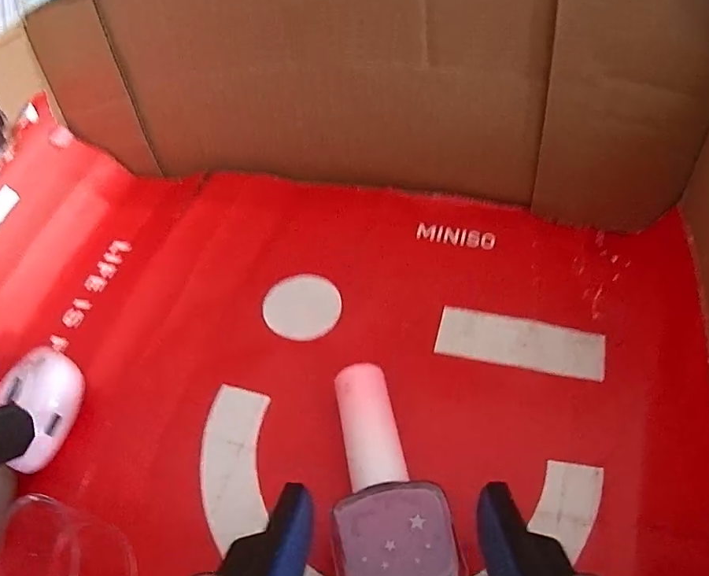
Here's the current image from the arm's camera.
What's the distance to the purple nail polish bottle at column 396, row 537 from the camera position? ~11.4 cm
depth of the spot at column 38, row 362 ~16.1 cm
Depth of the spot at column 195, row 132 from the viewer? ~24.5 cm
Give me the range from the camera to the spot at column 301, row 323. ~18.9 cm
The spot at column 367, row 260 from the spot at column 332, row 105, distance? ~7.4 cm
